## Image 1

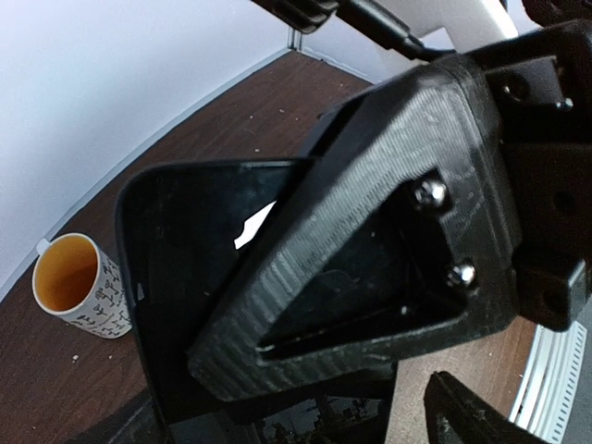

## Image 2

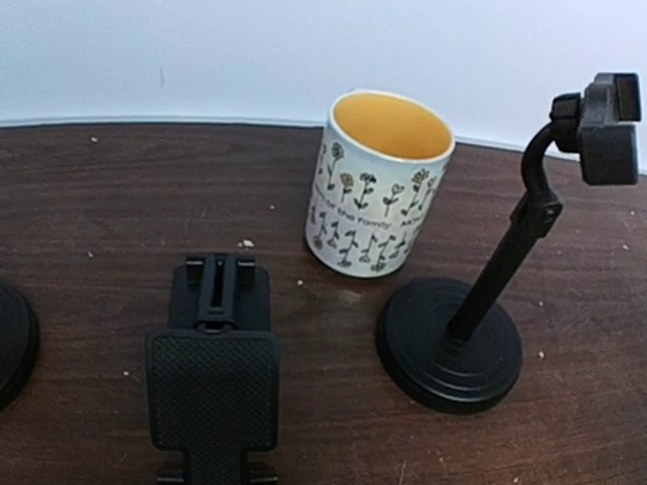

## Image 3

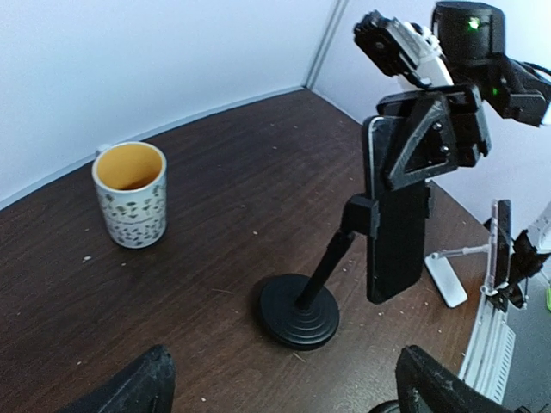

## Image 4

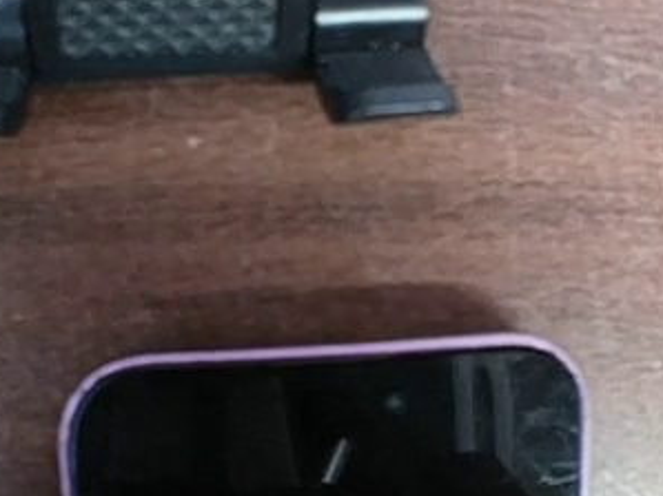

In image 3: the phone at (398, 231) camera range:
0.215 m.
